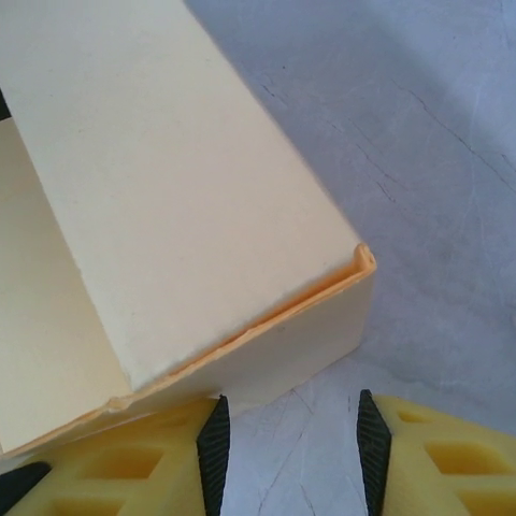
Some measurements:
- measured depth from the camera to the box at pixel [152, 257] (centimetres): 6.6
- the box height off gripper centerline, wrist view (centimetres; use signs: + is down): -4.4
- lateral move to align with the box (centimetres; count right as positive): -2.2
